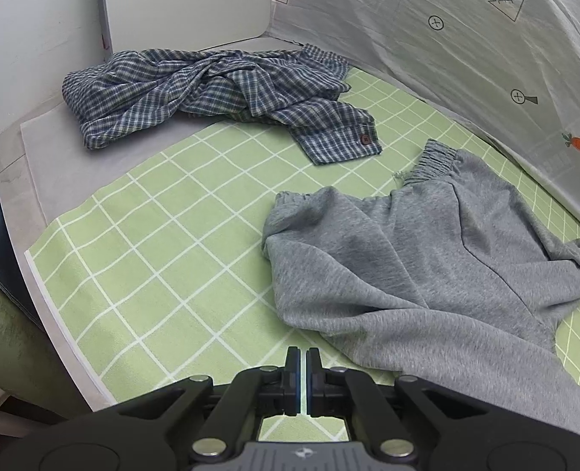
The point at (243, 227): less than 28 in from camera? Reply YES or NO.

YES

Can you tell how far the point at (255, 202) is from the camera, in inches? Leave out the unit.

12.1

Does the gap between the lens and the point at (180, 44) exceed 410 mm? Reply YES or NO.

YES

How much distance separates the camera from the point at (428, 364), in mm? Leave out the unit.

214

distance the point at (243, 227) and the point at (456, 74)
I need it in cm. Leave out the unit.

48.2

